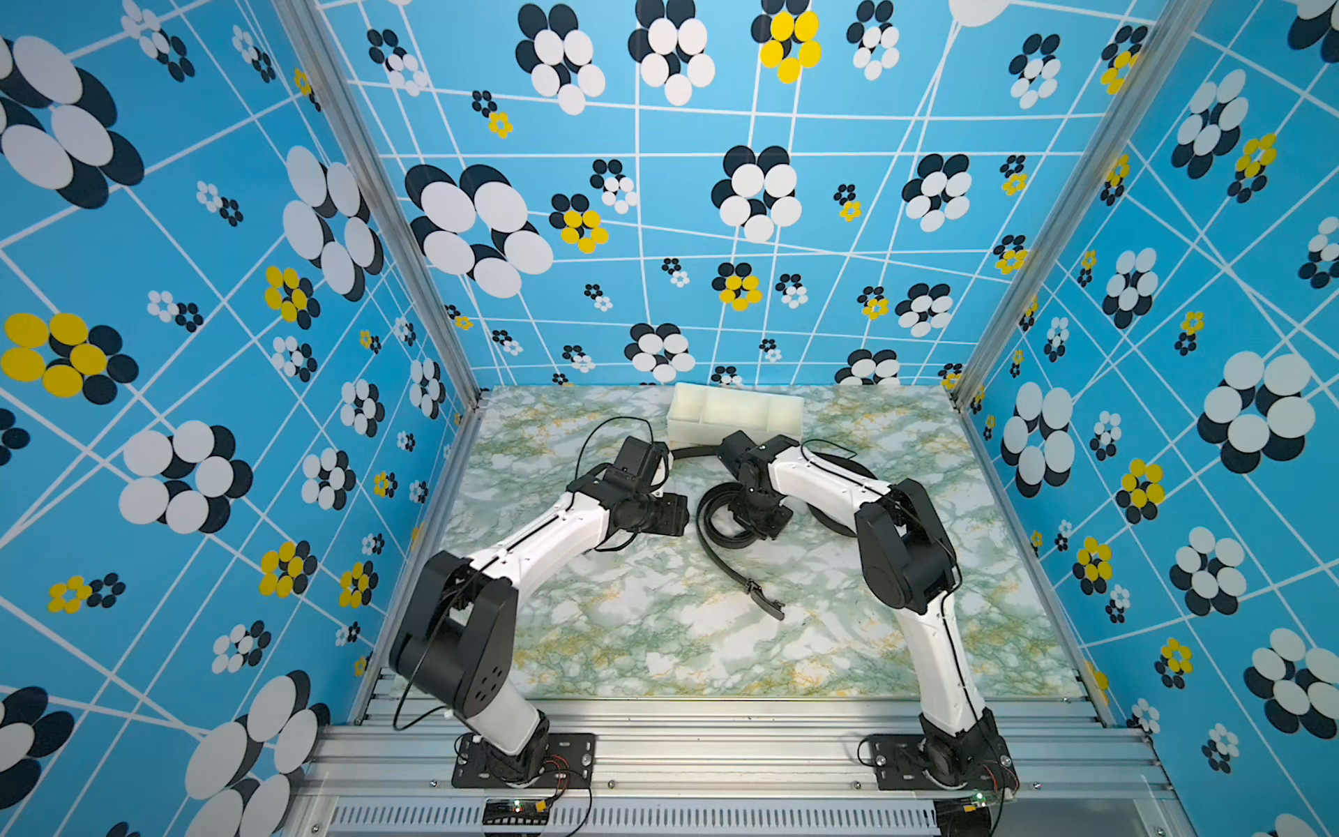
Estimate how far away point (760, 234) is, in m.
0.961
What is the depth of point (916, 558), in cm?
58.6
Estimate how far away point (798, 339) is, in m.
1.155
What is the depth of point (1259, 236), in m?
0.618
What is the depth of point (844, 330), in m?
1.140
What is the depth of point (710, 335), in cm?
114.3
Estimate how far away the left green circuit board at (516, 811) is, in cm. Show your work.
Edges: (483, 811), (548, 811)
Actual size ~ 9.6 cm
Apparent size = 548 - 483 = 65 px
Focal length ~ 510 px
Distance from the camera = focal length * actual size / apparent size = 510 * 9.6 / 65 = 75.3 cm
